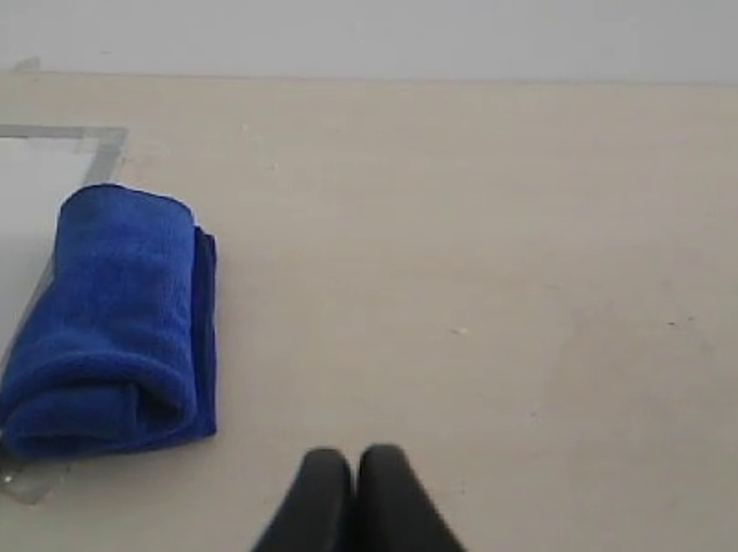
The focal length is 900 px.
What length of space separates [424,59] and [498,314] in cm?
28.0

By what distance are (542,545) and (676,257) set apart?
0.216 m

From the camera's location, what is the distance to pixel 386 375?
1.330 ft

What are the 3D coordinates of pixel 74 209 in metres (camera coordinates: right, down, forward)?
(-0.146, -0.033, 0.448)

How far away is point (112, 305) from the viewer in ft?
1.268

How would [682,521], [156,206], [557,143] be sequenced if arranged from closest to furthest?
[682,521] < [156,206] < [557,143]

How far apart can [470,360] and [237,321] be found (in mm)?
113

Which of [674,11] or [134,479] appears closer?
[134,479]

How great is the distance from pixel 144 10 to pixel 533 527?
1.515 feet

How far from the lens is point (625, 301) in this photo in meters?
0.454

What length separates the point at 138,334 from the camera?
14.62 inches

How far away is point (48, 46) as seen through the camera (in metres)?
0.650

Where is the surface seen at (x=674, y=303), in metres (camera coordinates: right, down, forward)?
(0.153, 0.014, 0.456)

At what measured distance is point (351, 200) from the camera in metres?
0.530

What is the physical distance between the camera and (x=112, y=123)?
1.971 feet

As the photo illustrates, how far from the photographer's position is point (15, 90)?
24.96 inches

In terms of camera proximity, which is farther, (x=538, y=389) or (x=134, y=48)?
(x=134, y=48)

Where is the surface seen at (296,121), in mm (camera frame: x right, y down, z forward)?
(-49, -105, 614)

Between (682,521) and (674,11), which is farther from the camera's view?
(674,11)

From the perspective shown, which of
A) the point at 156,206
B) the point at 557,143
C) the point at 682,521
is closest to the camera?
the point at 682,521

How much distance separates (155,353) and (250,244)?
0.136 m

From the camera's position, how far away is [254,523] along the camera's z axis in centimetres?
33.6

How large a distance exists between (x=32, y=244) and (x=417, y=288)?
205 millimetres
